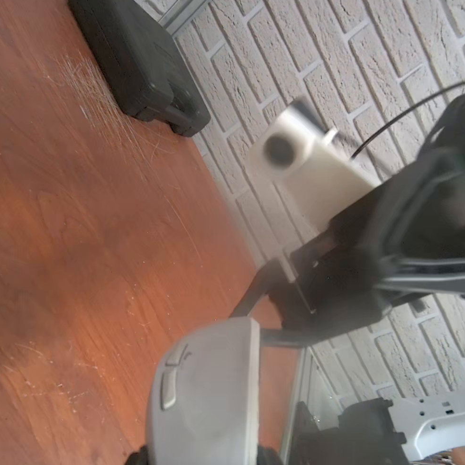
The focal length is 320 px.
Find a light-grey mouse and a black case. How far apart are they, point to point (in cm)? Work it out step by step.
Light-grey mouse: at (204, 410), depth ≈ 7.2 cm
Black case: at (141, 60), depth ≈ 45.2 cm
Gap in the image plane ≈ 33.1 cm
Depth gap = 45.2 - 7.2 = 38.0 cm
Distance = sqrt(gap in the image plane^2 + depth gap^2) = sqrt(33.1^2 + 38.0^2) = 50.4 cm
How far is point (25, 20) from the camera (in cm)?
37.5
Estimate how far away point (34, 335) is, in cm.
23.0
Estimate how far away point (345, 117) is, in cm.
62.1
